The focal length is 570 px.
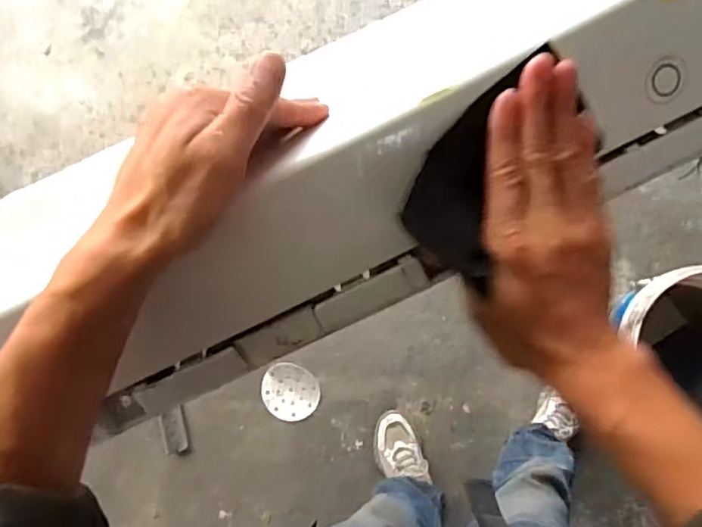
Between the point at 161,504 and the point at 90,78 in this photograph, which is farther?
the point at 90,78

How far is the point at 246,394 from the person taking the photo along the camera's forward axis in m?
1.391

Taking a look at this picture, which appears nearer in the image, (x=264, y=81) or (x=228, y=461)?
(x=264, y=81)

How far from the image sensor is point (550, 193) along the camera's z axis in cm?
31.7

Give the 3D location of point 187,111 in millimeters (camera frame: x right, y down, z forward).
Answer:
(-77, -72, 269)

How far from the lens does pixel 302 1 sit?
152.2 cm

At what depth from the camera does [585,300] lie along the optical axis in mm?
311

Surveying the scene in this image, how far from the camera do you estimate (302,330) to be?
0.370 meters

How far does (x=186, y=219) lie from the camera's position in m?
0.260

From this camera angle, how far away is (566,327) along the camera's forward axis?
314 mm

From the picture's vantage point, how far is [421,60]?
384mm

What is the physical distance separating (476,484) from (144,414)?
386mm

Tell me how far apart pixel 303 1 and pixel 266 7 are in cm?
10.3

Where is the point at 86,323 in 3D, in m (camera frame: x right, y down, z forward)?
(-0.119, 0.027, 0.255)

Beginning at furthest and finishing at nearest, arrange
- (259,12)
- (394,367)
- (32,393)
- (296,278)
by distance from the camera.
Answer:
(259,12) > (394,367) > (296,278) > (32,393)

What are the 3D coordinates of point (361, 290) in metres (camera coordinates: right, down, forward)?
(0.007, 0.017, 0.360)

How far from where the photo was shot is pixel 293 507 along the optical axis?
1334mm

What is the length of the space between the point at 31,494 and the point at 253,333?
0.516ft

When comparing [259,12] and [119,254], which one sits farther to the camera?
[259,12]

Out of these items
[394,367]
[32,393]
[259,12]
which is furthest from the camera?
[259,12]

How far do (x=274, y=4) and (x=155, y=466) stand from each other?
1228 mm

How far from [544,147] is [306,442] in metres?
1.174

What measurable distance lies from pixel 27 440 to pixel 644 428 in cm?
30.1
